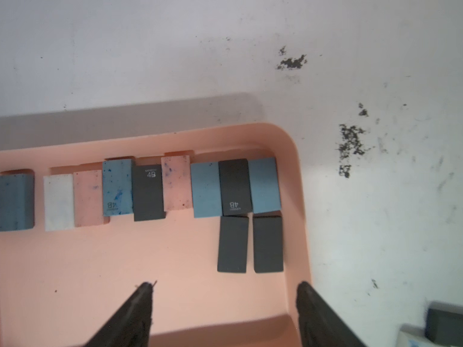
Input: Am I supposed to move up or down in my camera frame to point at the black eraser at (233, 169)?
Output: Looks like up.
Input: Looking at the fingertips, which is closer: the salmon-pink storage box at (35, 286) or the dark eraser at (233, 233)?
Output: Should be the dark eraser.
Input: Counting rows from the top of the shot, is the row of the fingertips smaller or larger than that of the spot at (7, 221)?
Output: The row number is larger for the fingertips.
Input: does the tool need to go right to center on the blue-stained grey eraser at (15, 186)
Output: No
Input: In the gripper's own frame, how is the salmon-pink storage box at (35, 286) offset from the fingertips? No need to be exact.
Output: Move 7 inches to the left, 3 inches down and 2 inches forward.
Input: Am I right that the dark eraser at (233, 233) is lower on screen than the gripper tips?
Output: No.
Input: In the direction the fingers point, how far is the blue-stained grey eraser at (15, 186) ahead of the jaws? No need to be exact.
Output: 3 inches along the approach axis.
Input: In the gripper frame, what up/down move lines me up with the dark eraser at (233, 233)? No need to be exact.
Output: In the gripper's own frame, the vertical correction needed to align with the dark eraser at (233, 233) is 1 inch down.
